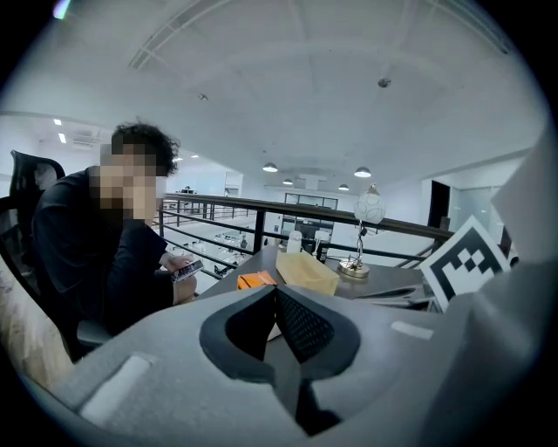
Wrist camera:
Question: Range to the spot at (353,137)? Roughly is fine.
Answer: 125 in

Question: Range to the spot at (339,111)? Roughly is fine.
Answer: 97 in

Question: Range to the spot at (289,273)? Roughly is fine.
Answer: 16 in

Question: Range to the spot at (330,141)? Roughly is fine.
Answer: 144 in

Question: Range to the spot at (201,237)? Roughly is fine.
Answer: 47 in

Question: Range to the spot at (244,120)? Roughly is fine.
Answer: 126 in

